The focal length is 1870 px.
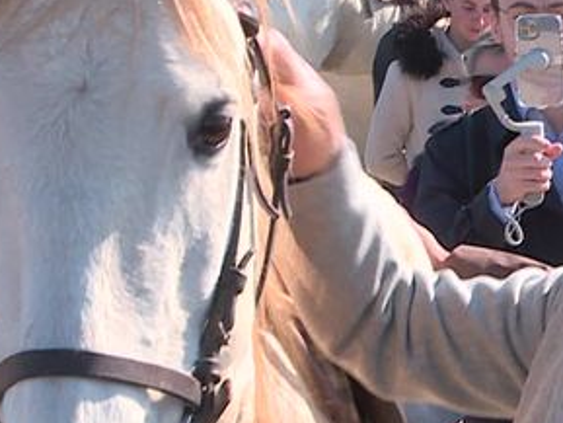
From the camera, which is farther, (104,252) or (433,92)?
(433,92)

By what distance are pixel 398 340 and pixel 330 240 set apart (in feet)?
0.53

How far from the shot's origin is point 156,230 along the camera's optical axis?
2.14 meters

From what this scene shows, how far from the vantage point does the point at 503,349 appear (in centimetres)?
240

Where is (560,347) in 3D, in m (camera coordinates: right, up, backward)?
(0.33, -0.16, -2.23)

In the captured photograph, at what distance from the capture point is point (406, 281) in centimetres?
254

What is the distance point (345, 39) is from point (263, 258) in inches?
369

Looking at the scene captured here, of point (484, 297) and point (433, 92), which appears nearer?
point (484, 297)

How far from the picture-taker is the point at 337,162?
100 inches

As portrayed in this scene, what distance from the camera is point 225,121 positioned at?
2.24 meters

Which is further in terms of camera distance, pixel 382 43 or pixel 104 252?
pixel 382 43

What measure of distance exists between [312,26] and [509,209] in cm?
797

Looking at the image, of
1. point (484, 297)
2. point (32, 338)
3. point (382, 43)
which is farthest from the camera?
point (382, 43)

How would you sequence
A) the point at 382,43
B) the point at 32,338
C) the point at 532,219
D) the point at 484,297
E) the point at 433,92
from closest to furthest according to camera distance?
the point at 32,338, the point at 484,297, the point at 532,219, the point at 433,92, the point at 382,43

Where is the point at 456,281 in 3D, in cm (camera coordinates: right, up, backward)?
(24, -10, -253)

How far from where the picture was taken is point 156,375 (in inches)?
82.5

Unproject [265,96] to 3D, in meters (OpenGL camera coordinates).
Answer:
(-0.02, 0.15, -2.44)

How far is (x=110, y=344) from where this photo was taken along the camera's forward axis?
206cm

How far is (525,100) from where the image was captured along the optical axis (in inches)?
136

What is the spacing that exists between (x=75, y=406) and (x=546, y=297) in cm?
66

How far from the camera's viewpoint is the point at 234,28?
93.2 inches

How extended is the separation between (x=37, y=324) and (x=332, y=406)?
0.77 meters

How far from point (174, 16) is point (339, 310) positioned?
492 millimetres
